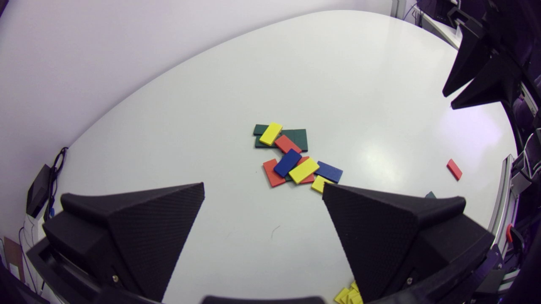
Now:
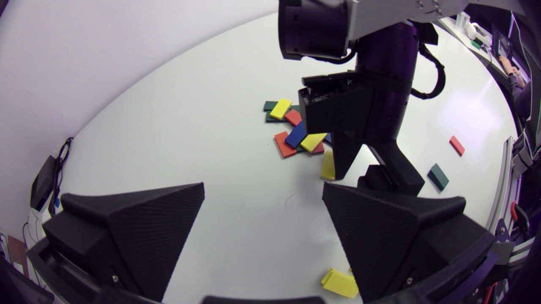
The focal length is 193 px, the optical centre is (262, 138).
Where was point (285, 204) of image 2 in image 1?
[271, 234]
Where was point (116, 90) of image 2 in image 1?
[110, 102]
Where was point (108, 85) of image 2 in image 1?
[102, 96]
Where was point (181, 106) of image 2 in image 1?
[171, 125]
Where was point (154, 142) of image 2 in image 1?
[144, 162]
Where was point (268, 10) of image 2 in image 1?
[265, 21]
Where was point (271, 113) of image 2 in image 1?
[261, 138]
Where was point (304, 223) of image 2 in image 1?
[289, 254]
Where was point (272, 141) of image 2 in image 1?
[260, 168]
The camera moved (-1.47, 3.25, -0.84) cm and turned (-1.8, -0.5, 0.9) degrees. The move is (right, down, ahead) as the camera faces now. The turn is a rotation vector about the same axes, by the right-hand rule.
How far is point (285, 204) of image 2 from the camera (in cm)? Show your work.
Same point in image 1: (271, 234)
Lens distortion: too large to triangulate
Depth ≈ 24.5 cm
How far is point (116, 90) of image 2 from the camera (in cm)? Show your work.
Same point in image 1: (110, 102)
Lens distortion: too large to triangulate
Depth ≈ 50.2 cm
